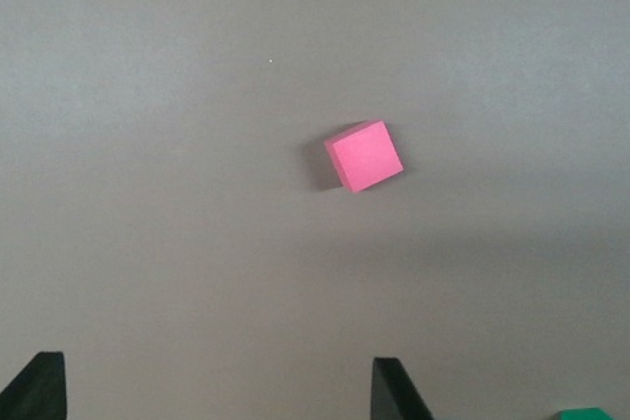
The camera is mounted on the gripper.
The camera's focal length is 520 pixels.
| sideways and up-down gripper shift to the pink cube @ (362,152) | Right: 5 inches; up: 3 inches |
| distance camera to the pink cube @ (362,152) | 22 inches |
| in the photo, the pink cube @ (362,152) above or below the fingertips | Above |
